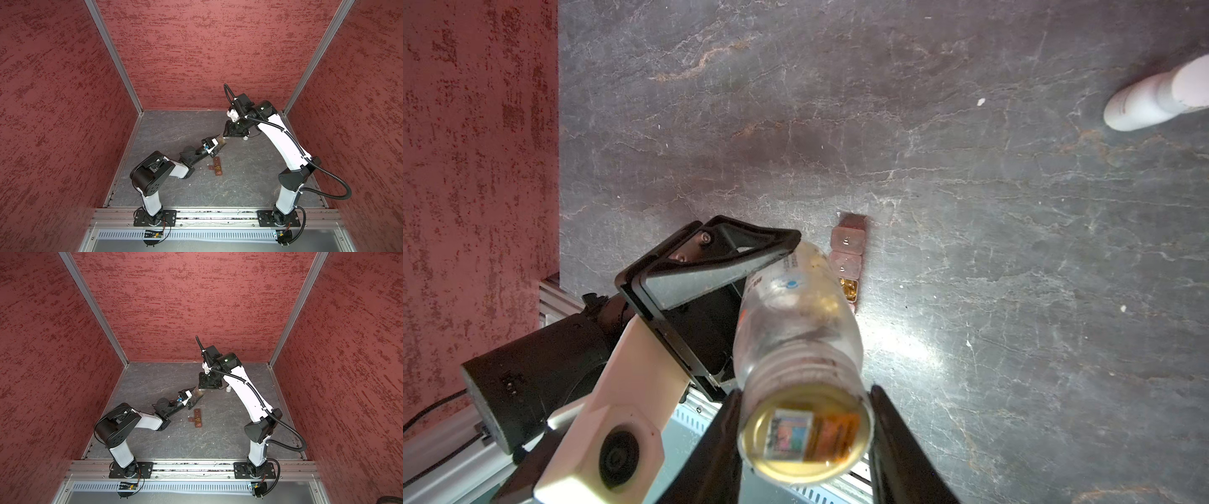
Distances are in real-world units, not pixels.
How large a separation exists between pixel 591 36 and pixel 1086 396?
80.3 cm

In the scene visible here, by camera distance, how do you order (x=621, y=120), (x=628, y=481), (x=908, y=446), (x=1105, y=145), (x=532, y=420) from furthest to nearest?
1. (x=621, y=120)
2. (x=1105, y=145)
3. (x=532, y=420)
4. (x=628, y=481)
5. (x=908, y=446)

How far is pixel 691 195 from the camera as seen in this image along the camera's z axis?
435 mm

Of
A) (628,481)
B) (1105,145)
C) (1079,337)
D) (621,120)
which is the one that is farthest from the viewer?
(621,120)

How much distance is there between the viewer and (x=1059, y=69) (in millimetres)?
263

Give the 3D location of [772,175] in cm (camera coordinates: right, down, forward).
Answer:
(-4.0, -8.7, 38.3)

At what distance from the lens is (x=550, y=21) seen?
51.6cm

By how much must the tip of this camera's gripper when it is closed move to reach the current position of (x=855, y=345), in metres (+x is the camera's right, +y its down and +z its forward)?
(0.020, -0.017, 0.008)

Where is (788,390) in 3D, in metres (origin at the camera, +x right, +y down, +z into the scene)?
(-0.004, 0.037, 0.076)

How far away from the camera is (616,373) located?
13.7cm

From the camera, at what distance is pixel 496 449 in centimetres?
20.6

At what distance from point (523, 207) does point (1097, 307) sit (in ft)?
2.91

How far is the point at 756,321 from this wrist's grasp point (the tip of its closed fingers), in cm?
3.1

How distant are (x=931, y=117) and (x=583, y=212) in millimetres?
595

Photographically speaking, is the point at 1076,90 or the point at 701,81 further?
the point at 701,81

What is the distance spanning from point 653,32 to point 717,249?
412 millimetres

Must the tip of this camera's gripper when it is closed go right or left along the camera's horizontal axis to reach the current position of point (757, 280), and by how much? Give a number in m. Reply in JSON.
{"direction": "left", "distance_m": 0.019}

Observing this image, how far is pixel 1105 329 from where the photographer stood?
28.2cm

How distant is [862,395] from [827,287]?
0.04 m

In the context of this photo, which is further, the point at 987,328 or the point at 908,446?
the point at 987,328

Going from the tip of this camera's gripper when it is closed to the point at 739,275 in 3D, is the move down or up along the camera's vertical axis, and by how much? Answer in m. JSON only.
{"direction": "up", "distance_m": 0.037}

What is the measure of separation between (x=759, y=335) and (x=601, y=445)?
0.07 m

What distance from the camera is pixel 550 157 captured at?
569mm

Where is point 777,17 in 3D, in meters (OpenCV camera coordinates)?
(-0.029, -0.261, 0.347)

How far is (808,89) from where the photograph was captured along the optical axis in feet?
1.14

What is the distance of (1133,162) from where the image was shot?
10.09 inches

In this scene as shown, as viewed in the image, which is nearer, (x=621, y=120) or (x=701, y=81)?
(x=701, y=81)
